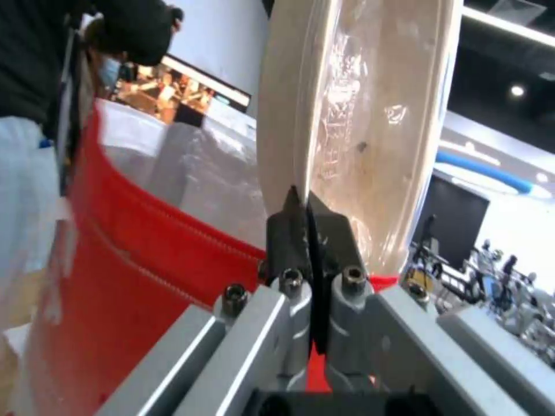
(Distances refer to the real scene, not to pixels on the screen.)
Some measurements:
Straight-line distance, pixel <16, 144> to pixel <173, 76>?
0.82m.
Tell me how far into the scene pixel <16, 144> sits, measured from the camera.
0.59m.
please estimate depth for pixel <524, 143>
4.55m.
